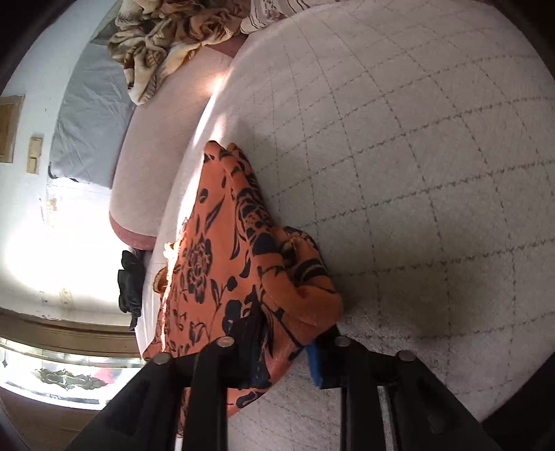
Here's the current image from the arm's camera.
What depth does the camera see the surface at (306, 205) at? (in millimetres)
144
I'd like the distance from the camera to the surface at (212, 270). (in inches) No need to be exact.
8
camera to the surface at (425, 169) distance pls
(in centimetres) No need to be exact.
8
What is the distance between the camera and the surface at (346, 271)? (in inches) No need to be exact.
4
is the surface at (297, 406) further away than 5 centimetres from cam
yep
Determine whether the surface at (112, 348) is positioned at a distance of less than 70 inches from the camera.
yep
